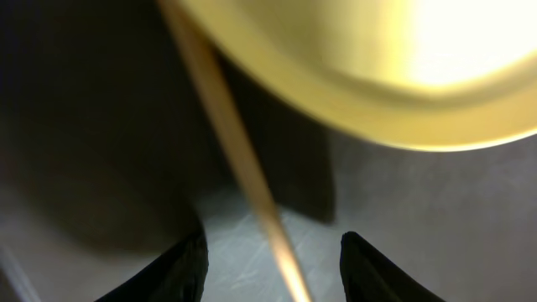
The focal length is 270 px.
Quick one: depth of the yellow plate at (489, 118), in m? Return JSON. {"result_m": 0.090}
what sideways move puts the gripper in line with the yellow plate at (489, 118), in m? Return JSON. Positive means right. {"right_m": 0.074}
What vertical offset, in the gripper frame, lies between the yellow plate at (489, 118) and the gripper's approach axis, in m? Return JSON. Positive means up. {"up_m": 0.042}
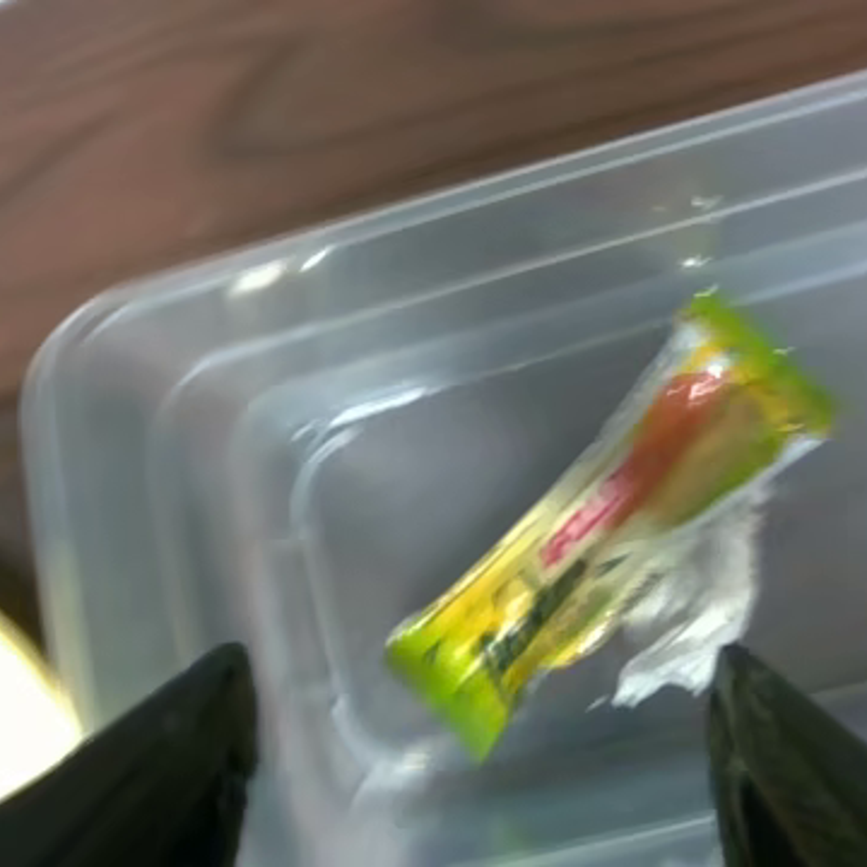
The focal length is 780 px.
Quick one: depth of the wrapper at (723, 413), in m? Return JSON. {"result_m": 0.197}
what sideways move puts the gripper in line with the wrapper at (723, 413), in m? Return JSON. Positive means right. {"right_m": 0.063}
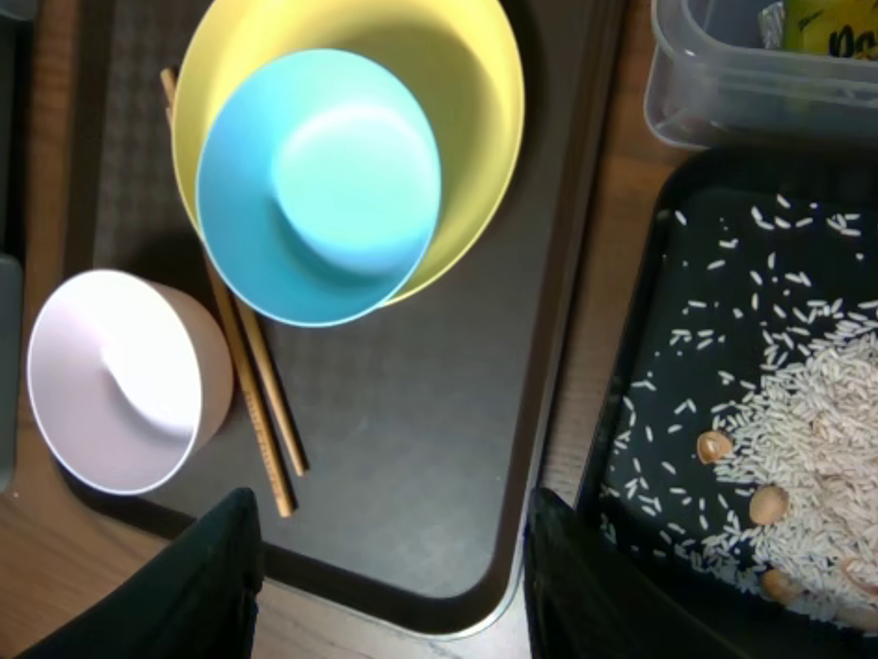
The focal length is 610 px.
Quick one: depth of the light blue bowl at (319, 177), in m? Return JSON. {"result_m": 0.310}
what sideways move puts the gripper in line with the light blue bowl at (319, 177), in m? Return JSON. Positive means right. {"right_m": -0.036}
